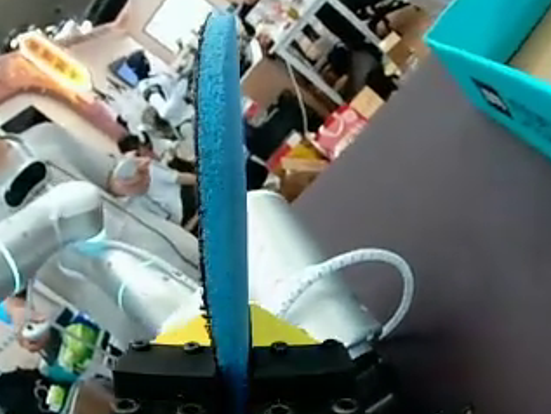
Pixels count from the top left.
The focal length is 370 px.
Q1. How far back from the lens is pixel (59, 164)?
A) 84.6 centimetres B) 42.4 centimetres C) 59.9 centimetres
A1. A

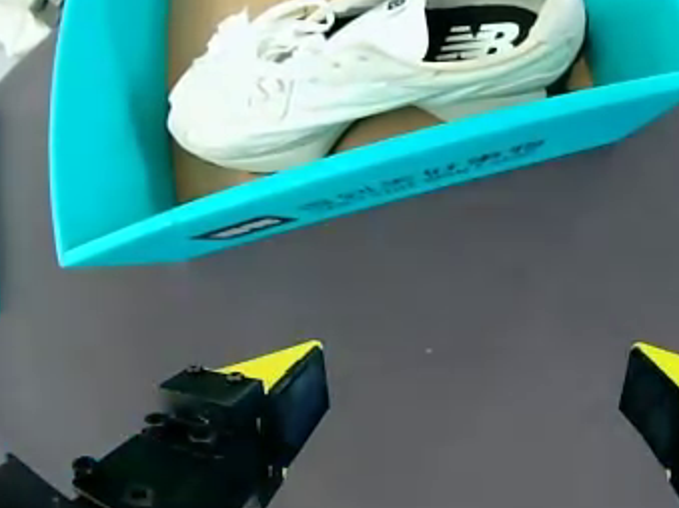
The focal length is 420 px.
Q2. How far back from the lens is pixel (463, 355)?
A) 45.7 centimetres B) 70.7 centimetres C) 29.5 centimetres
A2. C

